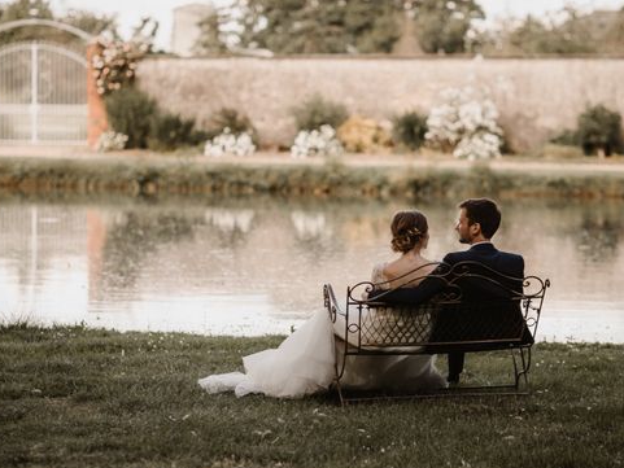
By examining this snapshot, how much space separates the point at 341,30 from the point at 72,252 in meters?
38.3

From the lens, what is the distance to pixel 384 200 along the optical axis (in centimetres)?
2296

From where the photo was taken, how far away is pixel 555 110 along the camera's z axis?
3098cm

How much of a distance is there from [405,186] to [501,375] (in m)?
16.2

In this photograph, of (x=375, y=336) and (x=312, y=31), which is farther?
(x=312, y=31)

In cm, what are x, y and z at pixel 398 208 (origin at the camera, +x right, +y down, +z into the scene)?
(150, -45, 2143)

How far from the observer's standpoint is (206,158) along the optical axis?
26.3m

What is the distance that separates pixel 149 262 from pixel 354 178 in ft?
32.0

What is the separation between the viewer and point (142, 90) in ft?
105

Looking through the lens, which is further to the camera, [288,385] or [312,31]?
[312,31]

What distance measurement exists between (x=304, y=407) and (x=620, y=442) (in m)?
1.53

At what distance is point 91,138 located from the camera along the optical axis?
103 feet

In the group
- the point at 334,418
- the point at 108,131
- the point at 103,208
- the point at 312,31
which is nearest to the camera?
the point at 334,418

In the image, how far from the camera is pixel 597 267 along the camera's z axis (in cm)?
1453

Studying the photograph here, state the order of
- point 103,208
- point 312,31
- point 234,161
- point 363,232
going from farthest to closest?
point 312,31 > point 234,161 > point 103,208 > point 363,232

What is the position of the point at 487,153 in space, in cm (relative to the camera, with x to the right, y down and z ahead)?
(403, -185, 2855)

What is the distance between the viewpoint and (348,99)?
1240 inches

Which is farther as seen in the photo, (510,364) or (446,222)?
(446,222)

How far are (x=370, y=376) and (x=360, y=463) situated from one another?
57.9 inches

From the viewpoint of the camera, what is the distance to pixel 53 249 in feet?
50.8

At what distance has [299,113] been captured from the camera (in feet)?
98.9

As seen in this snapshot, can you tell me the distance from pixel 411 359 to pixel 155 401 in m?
1.38

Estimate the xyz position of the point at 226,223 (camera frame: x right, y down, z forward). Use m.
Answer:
(-1.29, -0.16, 18.69)
